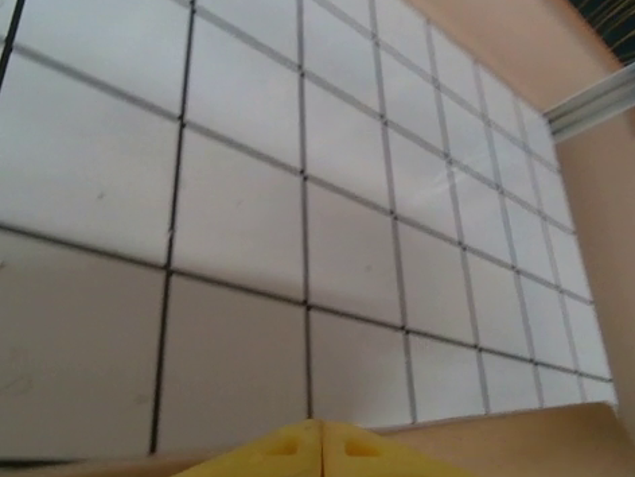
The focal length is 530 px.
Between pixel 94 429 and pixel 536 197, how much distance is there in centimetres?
60.6

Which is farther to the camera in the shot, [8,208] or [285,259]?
[285,259]

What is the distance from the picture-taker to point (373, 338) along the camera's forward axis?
0.382 meters

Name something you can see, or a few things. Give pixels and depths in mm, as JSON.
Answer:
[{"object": "cardboard", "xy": [541, 461], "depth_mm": 165}]

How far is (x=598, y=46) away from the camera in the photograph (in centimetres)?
74.9

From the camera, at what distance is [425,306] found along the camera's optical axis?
0.440 m

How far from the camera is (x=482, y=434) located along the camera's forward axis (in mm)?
153

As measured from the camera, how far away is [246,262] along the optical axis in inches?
12.91

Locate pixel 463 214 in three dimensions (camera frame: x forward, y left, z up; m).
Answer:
(0.537, -0.146, 0.023)

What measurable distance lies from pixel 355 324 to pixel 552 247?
0.397 m

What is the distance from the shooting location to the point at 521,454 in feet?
0.526

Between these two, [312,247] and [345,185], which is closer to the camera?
[312,247]

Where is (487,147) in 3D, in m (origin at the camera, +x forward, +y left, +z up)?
(0.636, -0.201, 0.107)

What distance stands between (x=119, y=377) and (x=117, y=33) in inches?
8.11

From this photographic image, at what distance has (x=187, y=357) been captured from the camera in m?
0.278

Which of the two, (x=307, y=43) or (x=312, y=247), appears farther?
(x=307, y=43)

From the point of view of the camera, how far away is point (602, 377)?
0.631 meters

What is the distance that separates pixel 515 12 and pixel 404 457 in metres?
0.731
